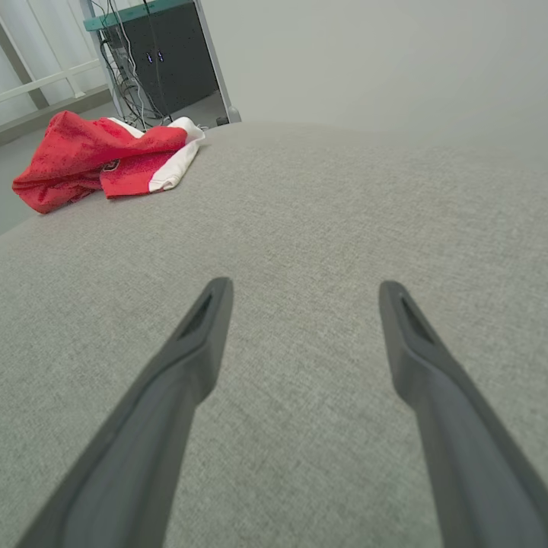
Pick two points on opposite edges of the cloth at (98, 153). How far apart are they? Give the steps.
Real size ≈ 18.6 cm
Edges: (28, 167), (202, 133)
Size in the image = √((202 − 28)² + (167 − 133)²) = 177 px
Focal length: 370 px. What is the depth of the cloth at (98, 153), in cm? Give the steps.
Depth = focal length × real size / size in the image = 370 × 18.6 / 177 = 38.9 cm
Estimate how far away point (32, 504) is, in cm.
15.3
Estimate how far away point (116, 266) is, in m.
0.271
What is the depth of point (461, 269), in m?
0.205
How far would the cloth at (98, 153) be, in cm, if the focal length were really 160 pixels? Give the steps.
Depth = focal length × real size / size in the image = 160 × 18.6 / 177 = 16.8 cm
